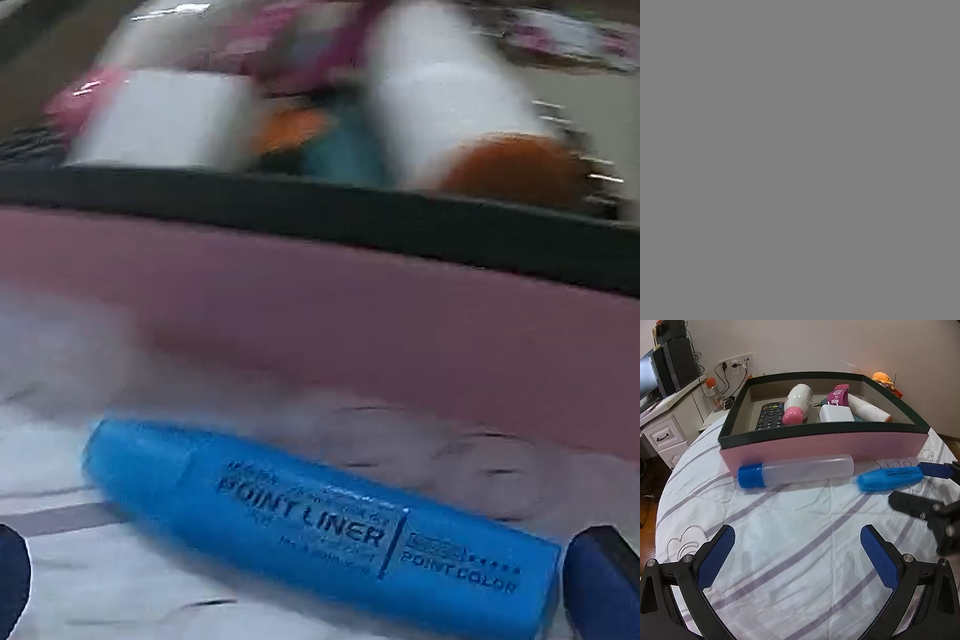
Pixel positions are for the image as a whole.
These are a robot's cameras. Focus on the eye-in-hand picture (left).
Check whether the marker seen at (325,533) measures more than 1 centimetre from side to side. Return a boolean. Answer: True
